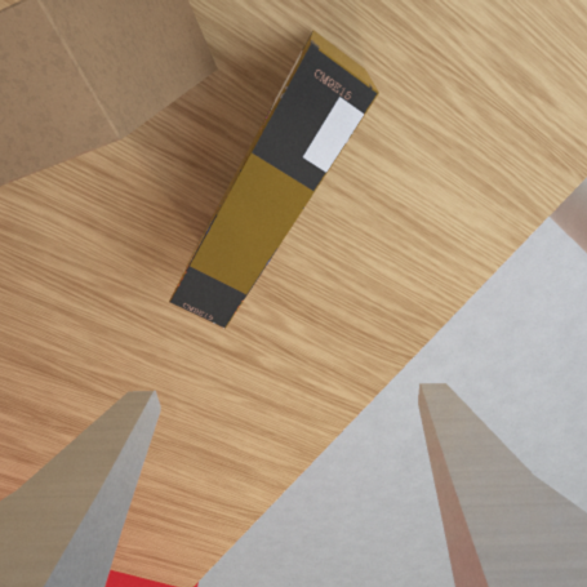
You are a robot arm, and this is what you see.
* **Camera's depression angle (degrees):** 57°
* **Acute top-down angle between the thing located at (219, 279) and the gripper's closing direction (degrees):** 56°
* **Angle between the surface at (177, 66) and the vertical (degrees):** 0°
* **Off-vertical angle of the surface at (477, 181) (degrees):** 90°
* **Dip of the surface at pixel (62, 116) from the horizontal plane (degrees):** 0°
